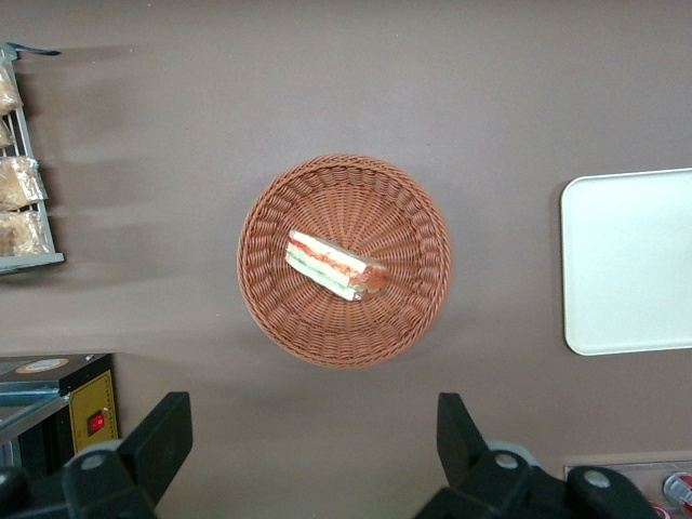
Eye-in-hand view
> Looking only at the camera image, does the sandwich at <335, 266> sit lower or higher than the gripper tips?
higher
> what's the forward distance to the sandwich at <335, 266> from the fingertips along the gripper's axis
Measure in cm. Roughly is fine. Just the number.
36
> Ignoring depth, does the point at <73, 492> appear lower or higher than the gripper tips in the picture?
lower
